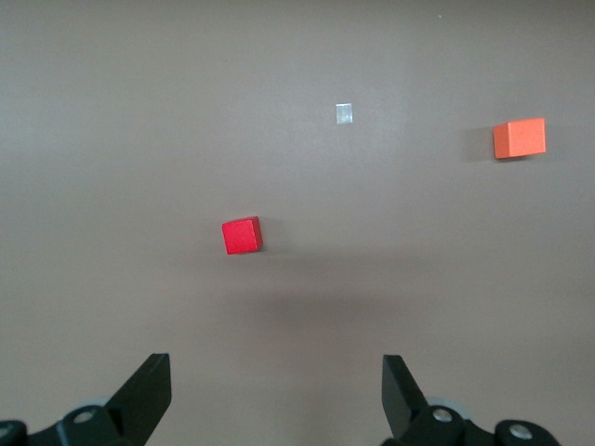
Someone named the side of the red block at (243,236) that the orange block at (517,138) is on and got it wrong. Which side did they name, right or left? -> Left.
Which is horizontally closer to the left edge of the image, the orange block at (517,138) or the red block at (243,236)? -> The red block.
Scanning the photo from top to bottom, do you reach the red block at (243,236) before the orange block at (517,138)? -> No.
